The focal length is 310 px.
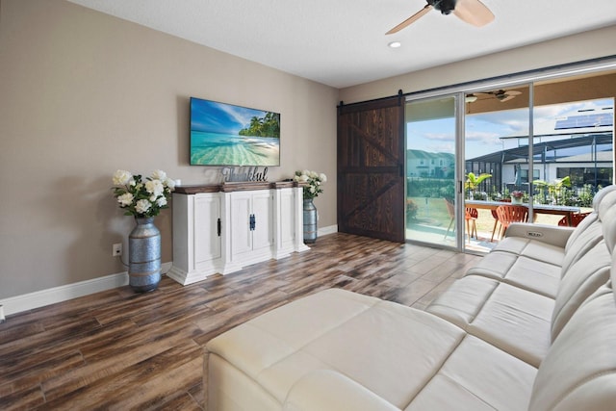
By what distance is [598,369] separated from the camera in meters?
0.59

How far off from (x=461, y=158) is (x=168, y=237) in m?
4.11

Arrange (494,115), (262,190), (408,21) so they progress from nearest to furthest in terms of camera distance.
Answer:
(408,21) → (262,190) → (494,115)

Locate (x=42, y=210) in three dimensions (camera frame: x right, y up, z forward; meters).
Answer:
(-2.35, -0.04, 2.74)

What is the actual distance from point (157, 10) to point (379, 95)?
3.53 meters

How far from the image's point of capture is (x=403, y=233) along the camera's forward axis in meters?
5.08

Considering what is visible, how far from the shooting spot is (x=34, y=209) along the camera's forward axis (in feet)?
8.85

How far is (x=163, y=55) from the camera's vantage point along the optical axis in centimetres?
346

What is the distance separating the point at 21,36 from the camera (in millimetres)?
2590

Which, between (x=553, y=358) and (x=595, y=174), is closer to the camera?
(x=553, y=358)

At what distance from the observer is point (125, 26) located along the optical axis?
3.17m

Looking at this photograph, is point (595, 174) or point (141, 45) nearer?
point (141, 45)

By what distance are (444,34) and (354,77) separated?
1.79 meters

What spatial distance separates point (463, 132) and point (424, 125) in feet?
1.97

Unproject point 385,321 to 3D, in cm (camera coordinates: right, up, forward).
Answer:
(34, -51, 136)

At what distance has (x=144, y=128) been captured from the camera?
3346 mm

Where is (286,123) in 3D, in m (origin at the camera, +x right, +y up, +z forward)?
(-0.34, 1.29, 4.89)

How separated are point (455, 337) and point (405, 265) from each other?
8.94ft

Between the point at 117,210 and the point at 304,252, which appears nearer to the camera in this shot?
the point at 117,210

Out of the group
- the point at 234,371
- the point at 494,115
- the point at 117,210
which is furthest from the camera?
the point at 494,115

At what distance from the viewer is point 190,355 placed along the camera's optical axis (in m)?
2.00

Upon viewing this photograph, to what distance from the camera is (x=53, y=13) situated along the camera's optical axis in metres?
2.74

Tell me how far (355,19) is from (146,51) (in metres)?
2.24
